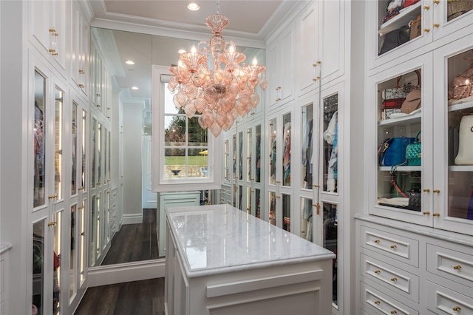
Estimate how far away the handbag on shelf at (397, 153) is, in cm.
186.8
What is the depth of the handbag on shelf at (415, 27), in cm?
171.1
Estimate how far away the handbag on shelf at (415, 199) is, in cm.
169.0
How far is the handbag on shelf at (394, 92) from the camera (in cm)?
187.9
